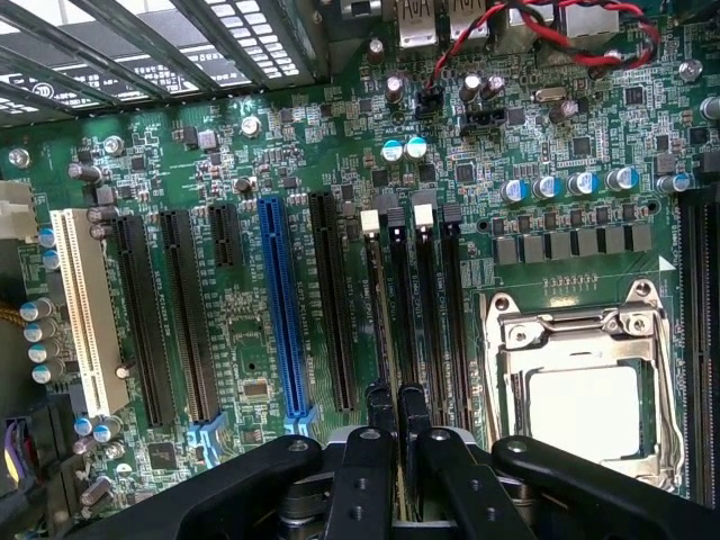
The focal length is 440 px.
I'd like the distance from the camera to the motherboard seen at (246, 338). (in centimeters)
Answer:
18.8 centimeters
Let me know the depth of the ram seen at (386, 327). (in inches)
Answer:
7.0 inches
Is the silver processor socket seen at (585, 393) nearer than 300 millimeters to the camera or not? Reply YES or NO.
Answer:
YES
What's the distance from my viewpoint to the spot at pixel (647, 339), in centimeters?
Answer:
17.3 centimeters
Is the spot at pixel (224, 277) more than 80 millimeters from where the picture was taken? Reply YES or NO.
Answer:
YES
